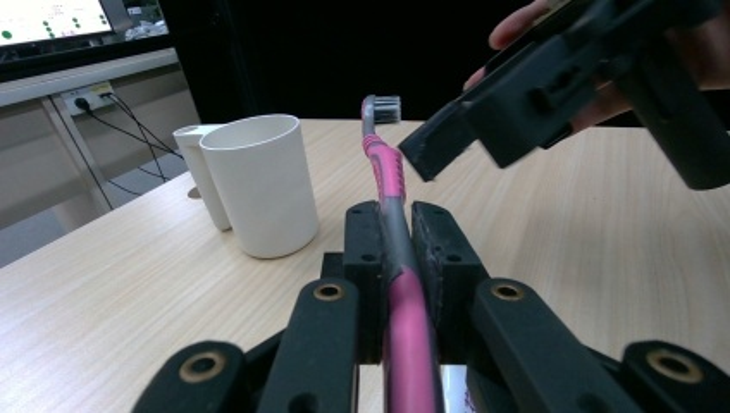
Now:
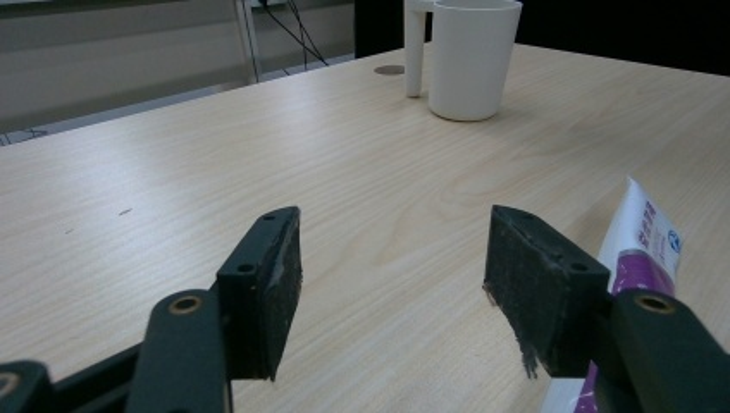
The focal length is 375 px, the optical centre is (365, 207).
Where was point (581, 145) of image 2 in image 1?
hidden
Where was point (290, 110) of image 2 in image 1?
[64, 294]
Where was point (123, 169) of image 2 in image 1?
out of view
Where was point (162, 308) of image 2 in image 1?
on the gripper
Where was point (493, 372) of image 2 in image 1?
out of view
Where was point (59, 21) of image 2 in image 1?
out of view
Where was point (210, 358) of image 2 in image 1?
on the gripper
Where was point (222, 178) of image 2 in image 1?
out of view
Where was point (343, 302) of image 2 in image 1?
out of view
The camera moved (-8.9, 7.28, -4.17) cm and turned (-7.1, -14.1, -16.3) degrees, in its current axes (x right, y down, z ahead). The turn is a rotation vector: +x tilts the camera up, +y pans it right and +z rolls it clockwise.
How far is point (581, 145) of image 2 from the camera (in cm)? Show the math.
Same point in image 1: hidden, so can't triangulate
Depth ≈ 31.0 cm
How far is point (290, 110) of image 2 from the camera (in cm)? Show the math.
Same point in image 1: (64, 294)
Lens distortion: small
With the camera's turn undone = (64, 294) rotated by (7.1, 14.1, 16.3) degrees = (190, 175)
Parallax in x = 190 - 290 = -100 px
Pixels from centre = 190 - 365 = -175 px
Depth = (focal length * move right - pixels from centre * move ahead) / parallax = (375 * (-8.9) - (-175) * (-4.17)) / (-100) = (-3337.5 - 729.75) / (-100) = -4067.25 / (-100) = 40.7 cm
